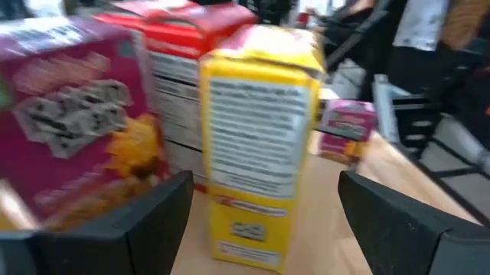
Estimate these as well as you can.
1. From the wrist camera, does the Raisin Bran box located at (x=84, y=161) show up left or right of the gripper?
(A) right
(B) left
(B) left
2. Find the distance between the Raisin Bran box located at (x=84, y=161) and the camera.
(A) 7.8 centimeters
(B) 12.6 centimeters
(B) 12.6 centimeters
